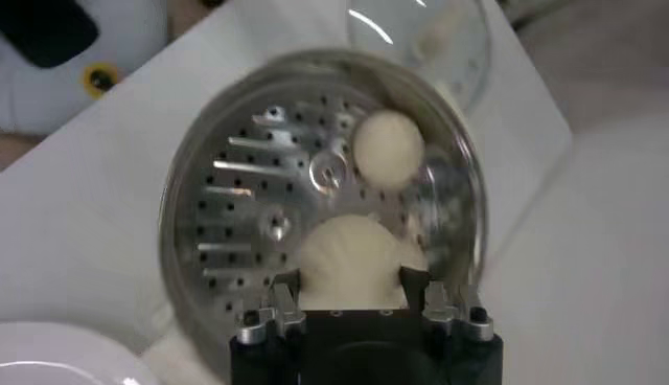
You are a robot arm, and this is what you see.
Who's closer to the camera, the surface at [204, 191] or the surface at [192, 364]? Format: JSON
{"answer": "surface at [192, 364]"}

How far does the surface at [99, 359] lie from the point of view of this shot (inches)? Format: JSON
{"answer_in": 15.2}

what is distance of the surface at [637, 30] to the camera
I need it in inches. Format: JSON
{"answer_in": 35.5}

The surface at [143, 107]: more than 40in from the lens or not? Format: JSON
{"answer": false}

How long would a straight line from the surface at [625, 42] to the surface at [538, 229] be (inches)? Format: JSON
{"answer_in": 25.8}

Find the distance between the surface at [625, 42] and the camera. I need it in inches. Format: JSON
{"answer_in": 35.4}

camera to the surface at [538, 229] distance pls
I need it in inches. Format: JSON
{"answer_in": 24.9}

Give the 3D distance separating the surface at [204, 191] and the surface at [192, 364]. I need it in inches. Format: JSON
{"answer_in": 5.4}

